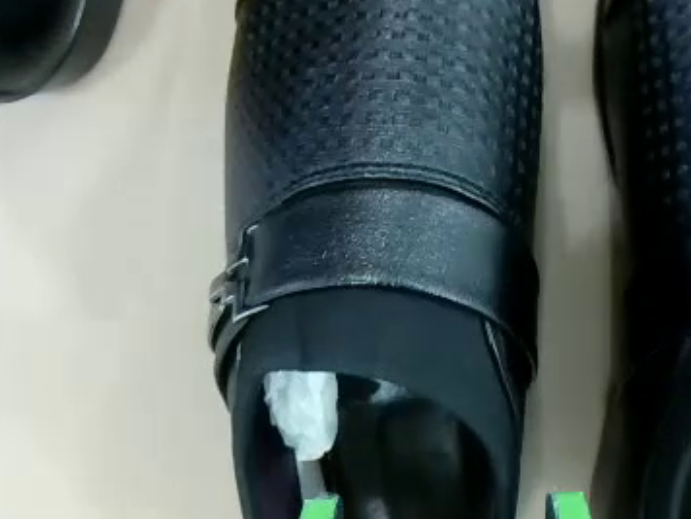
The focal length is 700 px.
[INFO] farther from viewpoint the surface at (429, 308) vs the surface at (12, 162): the surface at (12, 162)
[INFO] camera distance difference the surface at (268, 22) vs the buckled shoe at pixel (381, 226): 3.1 cm
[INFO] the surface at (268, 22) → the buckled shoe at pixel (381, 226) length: 6.6 cm
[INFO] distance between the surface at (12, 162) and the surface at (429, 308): 18.0 cm
